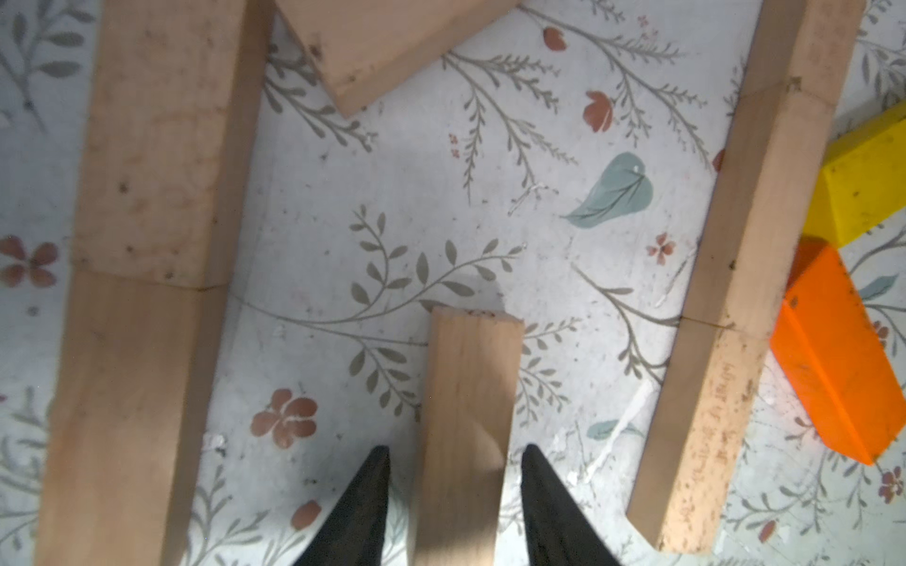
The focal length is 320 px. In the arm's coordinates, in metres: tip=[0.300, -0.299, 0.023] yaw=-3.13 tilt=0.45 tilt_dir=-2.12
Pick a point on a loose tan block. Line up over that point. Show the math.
Loose tan block: pixel (468, 392)
Going straight down, the gripper lands at: (453, 461)
Error right in the image: about 0.001 m
Error up in the image: about 0.025 m
Image right, in the arm's axes = (cos(yaw), sin(yaw)) = (cos(-3.13), sin(-3.13)) = (-1.000, -0.012)
Image up, in the arm's axes = (-sin(yaw), cos(yaw)) = (0.012, -1.000)
Move = error right * image right + error up * image up = 0.001 * (-1.000, -0.012) + 0.025 * (0.012, -1.000) = (-0.001, -0.025) m
Target = tip + move = (0.300, -0.299) + (-0.001, -0.025) = (0.299, -0.324) m
Distance to move = sqrt((-0.001)^2 + (-0.025)^2) = 0.025 m
Lined up before moving (within 0.02 m)? 0.025 >= 0.02, so no
